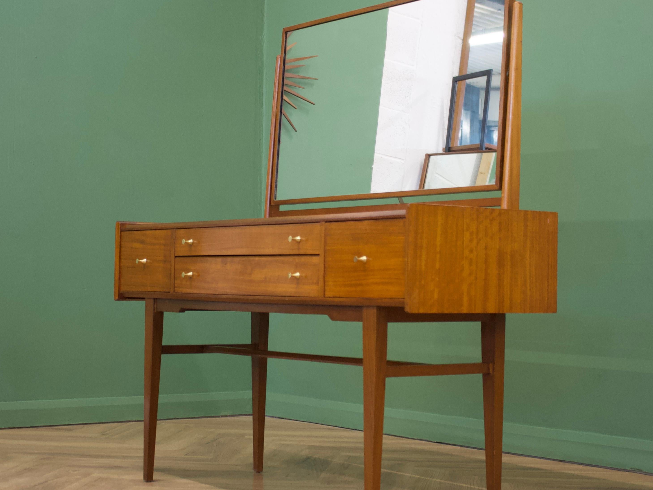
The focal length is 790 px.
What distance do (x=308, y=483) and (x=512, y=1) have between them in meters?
1.57

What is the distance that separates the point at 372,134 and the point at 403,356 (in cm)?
123

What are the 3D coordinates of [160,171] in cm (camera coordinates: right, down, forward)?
(-79, -35, 373)

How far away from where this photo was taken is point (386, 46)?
2.47 metres

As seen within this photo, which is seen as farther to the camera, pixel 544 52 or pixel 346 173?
pixel 544 52

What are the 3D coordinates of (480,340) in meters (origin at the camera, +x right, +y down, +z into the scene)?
(0.61, 0.37, 3.11)

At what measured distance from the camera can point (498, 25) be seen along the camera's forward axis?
2.15m

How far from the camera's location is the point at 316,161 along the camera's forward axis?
2567mm

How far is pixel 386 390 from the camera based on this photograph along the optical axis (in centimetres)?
345

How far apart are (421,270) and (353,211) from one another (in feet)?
2.16

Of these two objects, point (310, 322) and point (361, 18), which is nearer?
point (361, 18)

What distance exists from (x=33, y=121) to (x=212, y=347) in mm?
1555

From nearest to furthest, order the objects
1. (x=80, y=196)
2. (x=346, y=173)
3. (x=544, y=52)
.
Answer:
1. (x=346, y=173)
2. (x=544, y=52)
3. (x=80, y=196)

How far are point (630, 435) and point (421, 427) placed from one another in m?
0.86

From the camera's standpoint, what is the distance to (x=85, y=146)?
3559mm

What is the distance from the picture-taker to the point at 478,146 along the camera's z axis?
2159 mm

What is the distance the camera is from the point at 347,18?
102 inches

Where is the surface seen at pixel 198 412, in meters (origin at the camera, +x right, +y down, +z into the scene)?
(-0.61, 0.79, 3.74)

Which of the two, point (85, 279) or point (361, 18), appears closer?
point (361, 18)

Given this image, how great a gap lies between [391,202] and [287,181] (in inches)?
22.3

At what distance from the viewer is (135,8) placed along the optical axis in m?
3.69

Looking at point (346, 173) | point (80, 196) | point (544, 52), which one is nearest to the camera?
point (346, 173)

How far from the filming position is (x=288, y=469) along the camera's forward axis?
2705 mm
